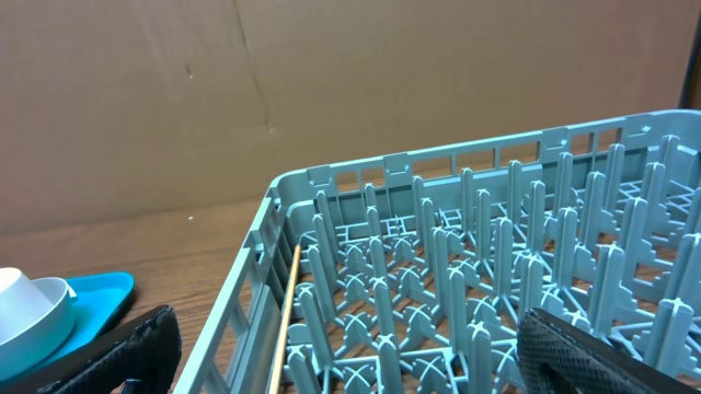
Q1. How far forward of the tool tip is the thin wooden stick at column 278, row 361, along the tool axis? Answer in centimetres.
A1. 13.0

Q2. right shift needed to reach the thin wooden stick at column 278, row 361? Answer yes or no.
A2. No

